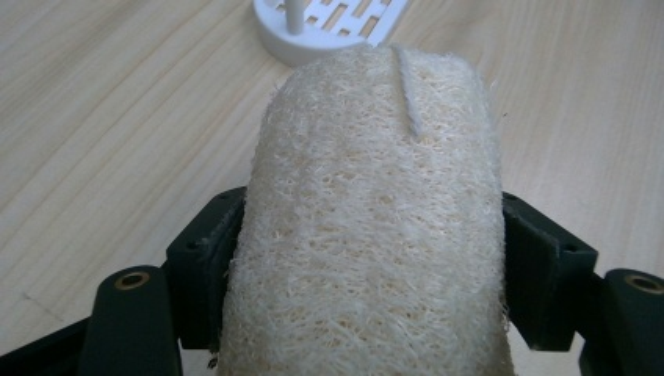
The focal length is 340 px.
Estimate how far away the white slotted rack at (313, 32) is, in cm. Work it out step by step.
Actual size ≈ 6.3 cm
Edges: (260, 32), (390, 32)
Size in pixels = 390 - 260 = 130 px
Depth = focal length * actual size / size in pixels = 340 * 6.3 / 130 = 16.5 cm
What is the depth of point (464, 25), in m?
0.177
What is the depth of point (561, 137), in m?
0.152
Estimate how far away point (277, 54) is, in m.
0.160
